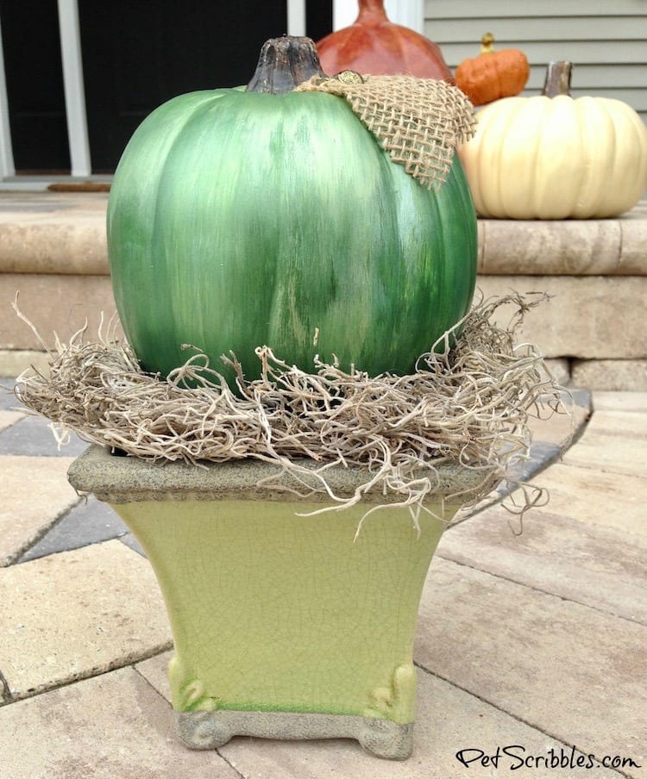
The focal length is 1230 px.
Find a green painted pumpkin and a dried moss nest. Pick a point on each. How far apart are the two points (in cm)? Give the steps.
Green painted pumpkin: at (281, 235), depth ≈ 67.6 cm
Dried moss nest: at (317, 409), depth ≈ 67.9 cm
Gap in the image plane ≈ 9.8 cm
Depth gap = 67.9 − 67.6 = 0.3 cm
Straight-line distance = √(gap in the image plane² + depth gap²) = √(9.8² + 0.3²) = 9.8 cm
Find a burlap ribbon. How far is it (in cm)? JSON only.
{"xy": [407, 117], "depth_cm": 70.8}
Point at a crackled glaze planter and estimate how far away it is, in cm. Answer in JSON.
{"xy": [279, 598], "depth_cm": 73.8}
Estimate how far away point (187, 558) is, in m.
0.725
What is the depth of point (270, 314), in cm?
69.0
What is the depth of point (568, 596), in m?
0.942
